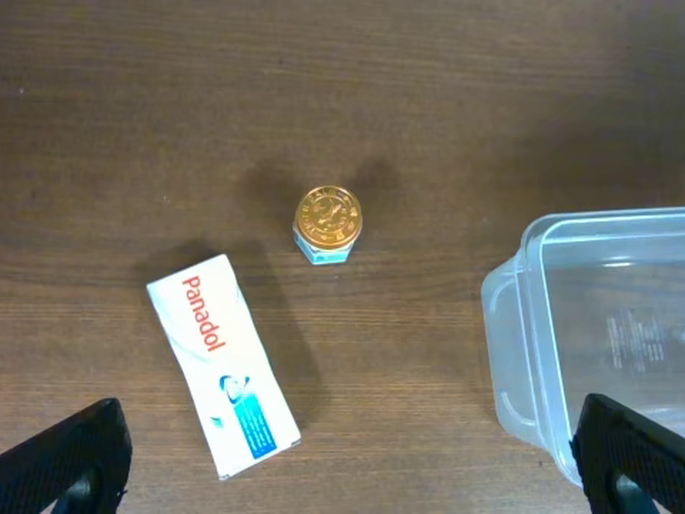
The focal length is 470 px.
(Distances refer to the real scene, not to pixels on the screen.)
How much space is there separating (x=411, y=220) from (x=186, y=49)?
0.216 m

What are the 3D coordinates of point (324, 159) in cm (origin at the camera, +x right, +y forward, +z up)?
(-1.3, 34.1, 7.2)

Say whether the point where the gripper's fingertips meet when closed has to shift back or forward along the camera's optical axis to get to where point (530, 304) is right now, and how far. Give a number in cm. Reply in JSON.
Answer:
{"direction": "forward", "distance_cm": 13.2}

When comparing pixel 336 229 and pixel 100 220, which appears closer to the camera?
pixel 336 229

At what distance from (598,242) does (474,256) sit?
8.3 cm

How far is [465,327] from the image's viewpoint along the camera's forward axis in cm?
31.7

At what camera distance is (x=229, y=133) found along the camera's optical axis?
1.119ft

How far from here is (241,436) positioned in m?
0.261

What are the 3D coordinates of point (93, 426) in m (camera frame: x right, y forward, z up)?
(-0.045, 0.084, -0.031)

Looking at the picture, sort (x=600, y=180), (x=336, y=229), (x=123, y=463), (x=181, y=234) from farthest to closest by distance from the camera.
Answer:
(x=600, y=180) > (x=181, y=234) > (x=336, y=229) > (x=123, y=463)

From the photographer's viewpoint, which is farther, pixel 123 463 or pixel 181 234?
pixel 181 234

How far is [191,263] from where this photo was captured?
31.5 cm

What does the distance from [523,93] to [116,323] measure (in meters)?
0.346

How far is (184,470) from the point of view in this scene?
0.929ft

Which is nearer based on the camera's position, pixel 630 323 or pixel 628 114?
pixel 630 323

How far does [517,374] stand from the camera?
11.76 inches

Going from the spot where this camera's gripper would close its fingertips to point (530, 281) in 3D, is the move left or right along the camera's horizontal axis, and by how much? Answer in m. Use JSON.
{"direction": "right", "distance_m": 0.092}

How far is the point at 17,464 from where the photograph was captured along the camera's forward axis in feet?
0.222

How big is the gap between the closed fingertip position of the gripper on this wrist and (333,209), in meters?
0.192

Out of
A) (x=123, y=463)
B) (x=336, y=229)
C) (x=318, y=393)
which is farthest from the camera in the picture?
(x=318, y=393)

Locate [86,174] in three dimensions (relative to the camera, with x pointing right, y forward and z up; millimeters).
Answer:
(-178, 326, 57)

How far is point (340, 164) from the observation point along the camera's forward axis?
341 mm

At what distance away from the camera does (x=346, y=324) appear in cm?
31.2

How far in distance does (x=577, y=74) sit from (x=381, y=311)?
0.259 metres

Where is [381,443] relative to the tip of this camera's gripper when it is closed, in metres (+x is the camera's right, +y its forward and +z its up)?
(0.023, 0.199, -0.085)

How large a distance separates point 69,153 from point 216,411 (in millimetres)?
211

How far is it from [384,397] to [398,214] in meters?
0.127
